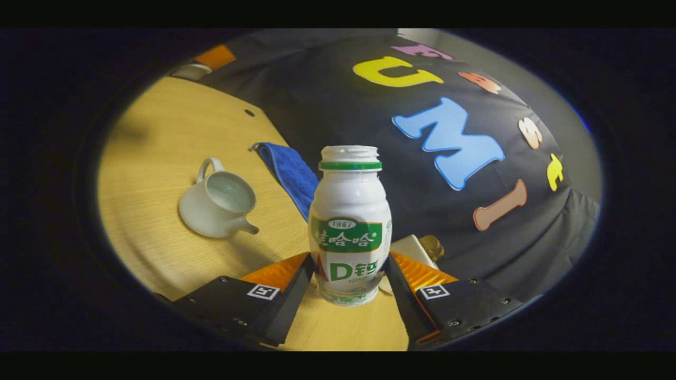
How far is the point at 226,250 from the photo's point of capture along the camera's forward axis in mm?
141

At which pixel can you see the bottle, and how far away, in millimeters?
[350,221], 96 millimeters

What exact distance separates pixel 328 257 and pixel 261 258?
0.414 ft

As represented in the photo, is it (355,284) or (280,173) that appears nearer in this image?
(355,284)

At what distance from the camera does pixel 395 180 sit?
482 mm

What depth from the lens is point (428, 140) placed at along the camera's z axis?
1.408 ft

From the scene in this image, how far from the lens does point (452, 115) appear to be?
1.186 feet

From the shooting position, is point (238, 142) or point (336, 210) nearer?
point (336, 210)

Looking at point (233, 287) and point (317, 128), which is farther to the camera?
point (317, 128)

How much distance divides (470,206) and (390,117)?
473mm

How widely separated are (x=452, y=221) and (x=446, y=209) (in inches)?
2.61

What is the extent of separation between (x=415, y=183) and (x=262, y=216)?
450 millimetres

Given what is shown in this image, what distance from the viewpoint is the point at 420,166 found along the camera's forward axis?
455 millimetres

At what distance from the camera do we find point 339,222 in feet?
0.316

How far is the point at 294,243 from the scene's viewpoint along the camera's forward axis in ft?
0.849

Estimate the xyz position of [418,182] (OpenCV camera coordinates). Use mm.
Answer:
(258, -73, 468)

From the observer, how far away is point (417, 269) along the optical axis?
99 mm

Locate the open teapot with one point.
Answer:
[217,200]

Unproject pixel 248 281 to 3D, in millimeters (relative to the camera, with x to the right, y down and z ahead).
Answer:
(-60, 59, 80)
